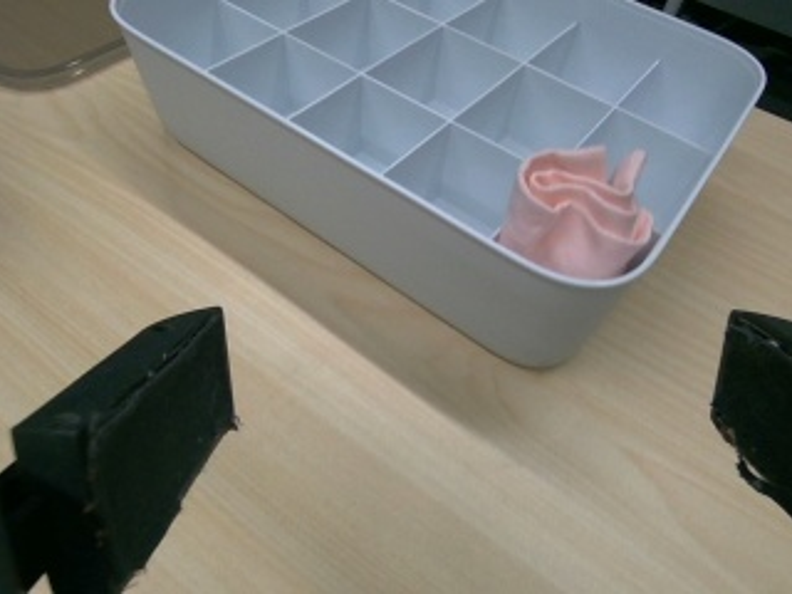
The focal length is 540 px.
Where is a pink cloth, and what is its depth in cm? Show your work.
Location: (577, 228)
Edge pixels: (510, 202), (653, 220)
Apparent size = sqrt((653 - 510)^2 + (220 - 202)^2) = 144 px
Real size ≈ 5.8 cm
Distance from the camera = focal length * real size / apparent size = 540 * 5.8 / 144 = 21.8 cm
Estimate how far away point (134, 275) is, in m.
0.275
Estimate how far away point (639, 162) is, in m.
0.215
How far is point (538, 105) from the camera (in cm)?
33.9
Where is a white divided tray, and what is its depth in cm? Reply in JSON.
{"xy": [372, 107], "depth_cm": 31.3}
